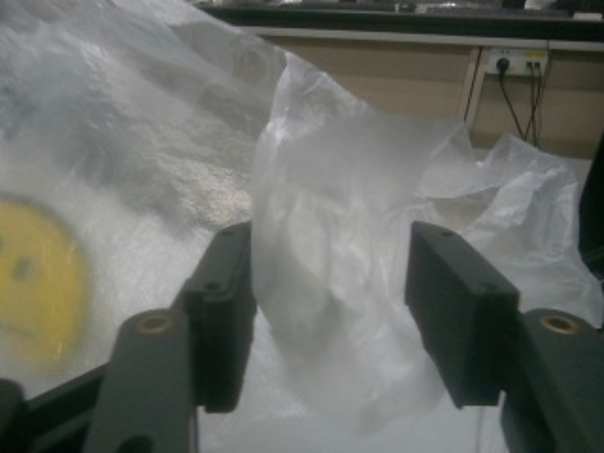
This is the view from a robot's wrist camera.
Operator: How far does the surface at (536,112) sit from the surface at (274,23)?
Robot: 2.9 feet
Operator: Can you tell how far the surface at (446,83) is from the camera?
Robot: 4.7 feet
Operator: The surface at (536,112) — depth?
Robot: 4.4 feet
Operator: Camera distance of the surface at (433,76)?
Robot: 4.7 feet
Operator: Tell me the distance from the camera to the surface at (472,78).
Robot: 4.5 feet
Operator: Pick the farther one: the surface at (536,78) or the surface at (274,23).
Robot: the surface at (536,78)
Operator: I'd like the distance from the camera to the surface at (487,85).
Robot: 4.5 feet
